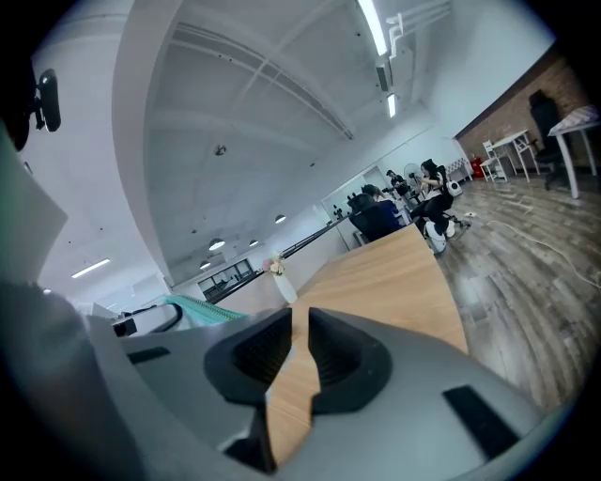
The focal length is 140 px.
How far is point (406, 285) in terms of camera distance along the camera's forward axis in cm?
38.5

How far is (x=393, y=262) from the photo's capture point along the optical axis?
56.7 cm

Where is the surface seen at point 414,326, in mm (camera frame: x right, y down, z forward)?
(259, 203, 236)

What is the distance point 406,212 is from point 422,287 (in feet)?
5.762

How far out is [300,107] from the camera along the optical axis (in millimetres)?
2502

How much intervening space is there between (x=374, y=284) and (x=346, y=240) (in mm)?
1355

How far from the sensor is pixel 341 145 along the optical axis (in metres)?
4.700

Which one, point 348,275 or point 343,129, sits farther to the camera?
point 343,129

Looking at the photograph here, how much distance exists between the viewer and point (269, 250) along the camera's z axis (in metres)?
5.634

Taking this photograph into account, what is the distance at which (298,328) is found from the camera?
0.505m

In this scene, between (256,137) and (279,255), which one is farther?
(256,137)

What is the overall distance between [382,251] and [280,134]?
366.5 centimetres

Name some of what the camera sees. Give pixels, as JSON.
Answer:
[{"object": "teal zipper", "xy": [198, 312]}]

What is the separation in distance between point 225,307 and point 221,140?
3.155 m

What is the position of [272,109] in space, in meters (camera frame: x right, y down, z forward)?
(-0.554, -2.571, 2.259)

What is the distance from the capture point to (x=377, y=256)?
73.4cm

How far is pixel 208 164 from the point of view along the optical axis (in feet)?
8.918

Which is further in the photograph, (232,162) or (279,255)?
(232,162)
